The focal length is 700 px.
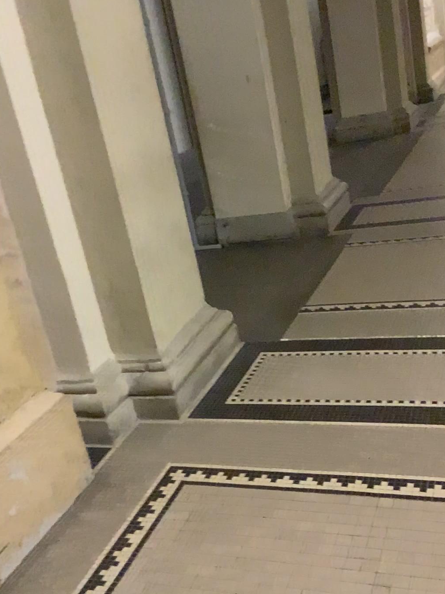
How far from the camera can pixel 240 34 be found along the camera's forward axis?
4.73 metres

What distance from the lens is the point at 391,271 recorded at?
4.05m

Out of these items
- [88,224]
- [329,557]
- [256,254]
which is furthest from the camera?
[256,254]

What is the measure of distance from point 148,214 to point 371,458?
132 centimetres

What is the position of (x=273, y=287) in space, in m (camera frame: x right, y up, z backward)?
(0.31, 0.06, -4.22)

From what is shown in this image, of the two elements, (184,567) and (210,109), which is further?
(210,109)

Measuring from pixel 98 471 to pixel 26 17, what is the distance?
1662mm

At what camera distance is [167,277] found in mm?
3041

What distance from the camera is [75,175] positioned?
269 centimetres

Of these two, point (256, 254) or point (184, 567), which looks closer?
point (184, 567)

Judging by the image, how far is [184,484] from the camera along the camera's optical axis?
241cm

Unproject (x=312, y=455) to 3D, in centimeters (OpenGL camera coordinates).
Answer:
(31, -55, -243)

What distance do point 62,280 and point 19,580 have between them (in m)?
1.09

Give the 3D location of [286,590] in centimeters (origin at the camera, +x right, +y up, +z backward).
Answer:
(17, -77, -184)

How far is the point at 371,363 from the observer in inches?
117

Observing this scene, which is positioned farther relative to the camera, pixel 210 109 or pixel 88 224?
pixel 210 109

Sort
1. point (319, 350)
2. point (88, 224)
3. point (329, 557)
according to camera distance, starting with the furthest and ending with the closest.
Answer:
point (319, 350)
point (88, 224)
point (329, 557)

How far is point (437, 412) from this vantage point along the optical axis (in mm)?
2501

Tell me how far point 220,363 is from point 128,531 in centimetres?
112

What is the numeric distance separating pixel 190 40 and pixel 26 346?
321 cm

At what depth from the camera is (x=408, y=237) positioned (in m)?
4.61

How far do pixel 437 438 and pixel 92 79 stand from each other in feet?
5.76

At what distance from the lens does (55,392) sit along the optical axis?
278cm
